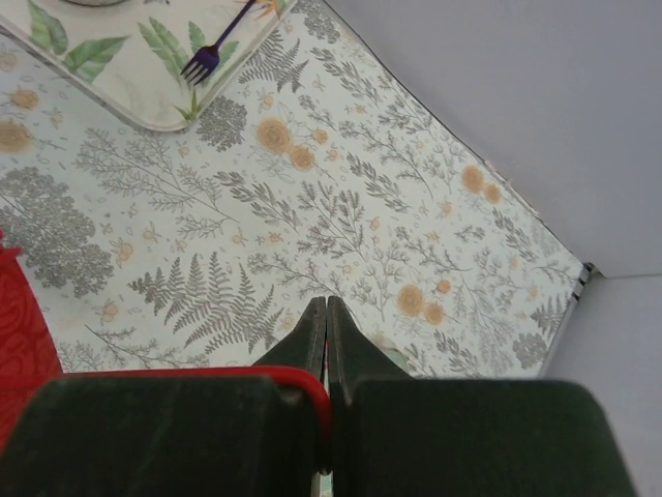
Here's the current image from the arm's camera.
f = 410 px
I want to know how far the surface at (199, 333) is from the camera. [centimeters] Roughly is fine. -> 42 centimeters.
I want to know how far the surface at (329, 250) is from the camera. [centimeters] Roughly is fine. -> 48 centimeters.
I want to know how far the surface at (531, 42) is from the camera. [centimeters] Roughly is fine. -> 43 centimeters.
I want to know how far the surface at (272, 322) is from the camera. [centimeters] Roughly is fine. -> 45 centimeters.
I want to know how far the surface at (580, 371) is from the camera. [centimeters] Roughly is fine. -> 60 centimeters.
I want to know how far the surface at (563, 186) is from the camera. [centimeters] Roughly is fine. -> 57 centimeters.
